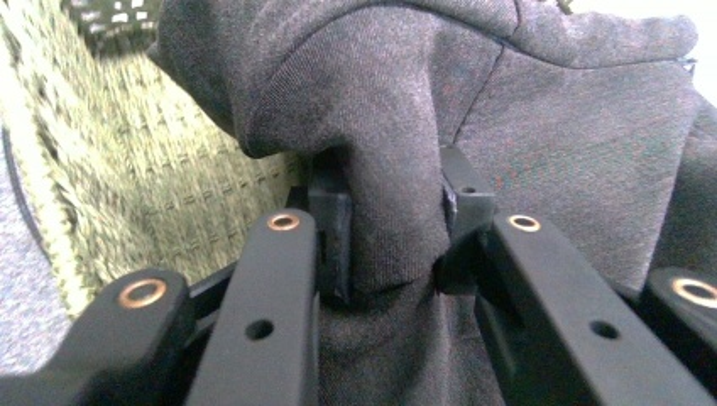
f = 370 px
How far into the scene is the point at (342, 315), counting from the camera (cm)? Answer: 9 centimeters
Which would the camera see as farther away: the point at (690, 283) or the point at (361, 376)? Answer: The point at (361, 376)
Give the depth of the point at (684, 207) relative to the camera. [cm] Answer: 16 centimeters
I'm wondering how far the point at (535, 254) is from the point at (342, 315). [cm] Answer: 4 centimeters
